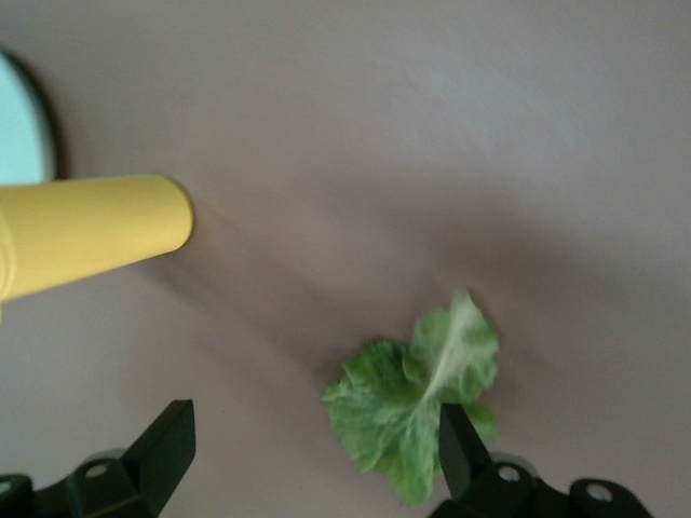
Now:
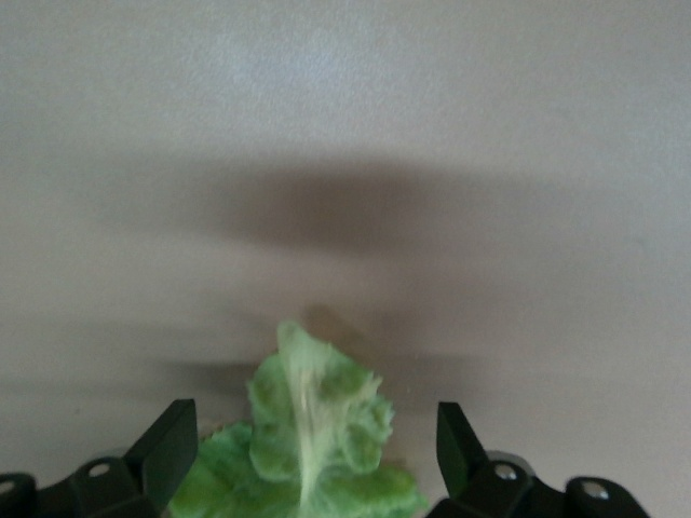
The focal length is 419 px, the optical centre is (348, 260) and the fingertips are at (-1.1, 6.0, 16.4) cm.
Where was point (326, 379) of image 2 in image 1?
[471, 331]
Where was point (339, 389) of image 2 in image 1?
[476, 340]
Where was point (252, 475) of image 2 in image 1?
[395, 374]
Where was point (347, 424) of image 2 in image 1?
[468, 364]
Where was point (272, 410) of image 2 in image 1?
[427, 340]
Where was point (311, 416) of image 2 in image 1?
[453, 349]
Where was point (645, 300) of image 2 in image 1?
out of view
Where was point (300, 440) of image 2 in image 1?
[439, 363]
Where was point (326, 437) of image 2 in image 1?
[453, 367]
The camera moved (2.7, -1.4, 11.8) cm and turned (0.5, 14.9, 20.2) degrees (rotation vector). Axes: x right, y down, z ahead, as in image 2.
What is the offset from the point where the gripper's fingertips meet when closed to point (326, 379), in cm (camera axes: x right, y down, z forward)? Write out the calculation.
Same point in image 1: (471, 331)
Lens distortion: small
Without the rotation = (471, 331) rotated by (-0.5, -14.9, -20.2) degrees = (377, 305)
Shift in y = 305 - 379 = -74 px
Pixels from centre = 305 - 260 = 45 px
Depth = (focal length * move down - pixels from centre * move ahead) / shift = (419 * (-1.4) - 45 * 11.8) / (-74) = (-586.6 - 531) / (-74) = -1117.6 / (-74) = 15.1 cm
Right of the camera = (x - centre x) * depth / focal length = (326 - 348) * 15.1 / 419 = -0.8 cm
Down from the camera = (y - centre y) * depth / focal length = (379 - 260) * 15.1 / 419 = 4.3 cm
Offset = (right, down, depth) - fingertips = (-0.8, 4.3, 15.1) - (-1.1, 6.0, 16.4) = (0.3, -1.7, -1.3) cm
Between the fingers? no
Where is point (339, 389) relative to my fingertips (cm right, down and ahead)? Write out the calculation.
Same point in image 1: (476, 340)
Lens distortion: small
Without the rotation = (476, 340) rotated by (-0.5, -14.9, -20.2) degrees = (385, 311)
Shift in y = 311 - 389 = -78 px
Pixels from centre = 311 - 260 = 51 px
Depth = (focal length * move down - pixels from centre * move ahead) / shift = (419 * (-1.4) - 51 * 11.8) / (-78) = (-586.6 - 601.8) / (-78) = -1188.4 / (-78) = 15.2 cm
Right of the camera = (x - centre x) * depth / focal length = (339 - 348) * 15.2 / 419 = -0.3 cm
Down from the camera = (y - centre y) * depth / focal length = (389 - 260) * 15.2 / 419 = 4.7 cm
Offset = (right, down, depth) - fingertips = (-0.3, 4.7, 15.2) - (-1.1, 6.0, 16.4) = (0.8, -1.3, -1.2) cm
Between the fingers? maybe
